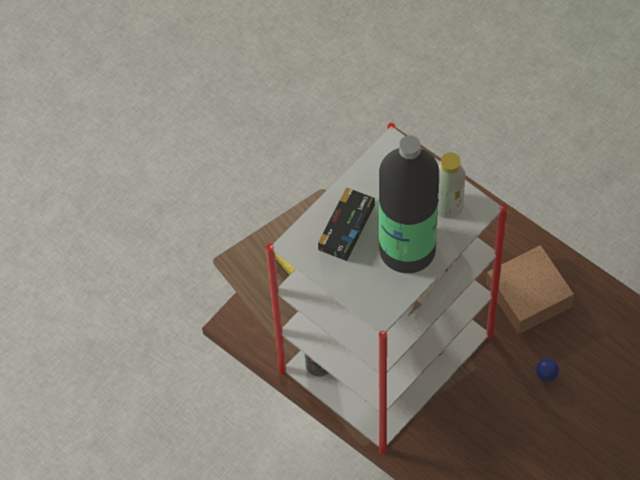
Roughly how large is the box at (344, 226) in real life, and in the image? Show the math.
Real size ≈ 11.1 cm
Endpoints: (331, 254), (362, 193)
Apparent size = √((362 - 331)² + (254 - 193)²) = 68 px
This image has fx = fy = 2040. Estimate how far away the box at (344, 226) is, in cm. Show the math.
Depth = focal length × real size / apparent size = 2040 × 11.1 / 68 = 333.0 cm
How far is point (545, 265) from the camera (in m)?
3.593
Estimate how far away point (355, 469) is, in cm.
413.3
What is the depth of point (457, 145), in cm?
448.9
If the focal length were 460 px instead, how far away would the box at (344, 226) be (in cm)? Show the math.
Depth = focal length × real size / apparent size = 460 × 11.1 / 68 = 75.1 cm
